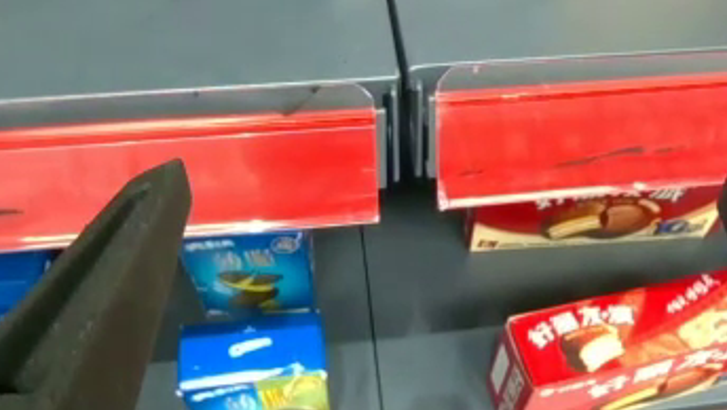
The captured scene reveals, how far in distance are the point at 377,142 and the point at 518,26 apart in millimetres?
61

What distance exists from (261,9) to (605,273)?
18.81 inches

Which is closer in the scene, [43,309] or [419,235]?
[43,309]

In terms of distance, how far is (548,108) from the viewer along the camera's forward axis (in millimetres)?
213

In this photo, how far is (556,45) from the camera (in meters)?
0.217

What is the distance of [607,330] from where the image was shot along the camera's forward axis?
18.60 inches

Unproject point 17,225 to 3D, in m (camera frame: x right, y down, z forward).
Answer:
(-0.106, 0.006, 0.222)

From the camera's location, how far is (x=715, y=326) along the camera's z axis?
0.472 meters

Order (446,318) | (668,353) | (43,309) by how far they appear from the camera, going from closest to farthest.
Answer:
(43,309) < (668,353) < (446,318)

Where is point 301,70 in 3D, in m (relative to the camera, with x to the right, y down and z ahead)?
(-0.018, -0.041, 0.214)

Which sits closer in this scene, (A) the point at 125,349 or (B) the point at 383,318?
(A) the point at 125,349

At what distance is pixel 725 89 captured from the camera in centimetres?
21.2

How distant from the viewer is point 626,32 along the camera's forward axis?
0.220m

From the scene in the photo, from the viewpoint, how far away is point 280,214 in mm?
227

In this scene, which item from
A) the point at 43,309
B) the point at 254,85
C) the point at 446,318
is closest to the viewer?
the point at 43,309

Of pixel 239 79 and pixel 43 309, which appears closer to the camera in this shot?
pixel 43 309

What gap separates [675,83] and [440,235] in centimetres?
43.8

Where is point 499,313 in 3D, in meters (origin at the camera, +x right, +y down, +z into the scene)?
(0.121, 0.096, 0.601)

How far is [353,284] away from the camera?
2.041 ft

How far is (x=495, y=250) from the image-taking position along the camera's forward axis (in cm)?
63.6

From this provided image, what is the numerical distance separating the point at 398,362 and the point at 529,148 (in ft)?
1.293

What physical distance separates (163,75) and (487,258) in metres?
0.459

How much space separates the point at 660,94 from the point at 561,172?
0.129 feet
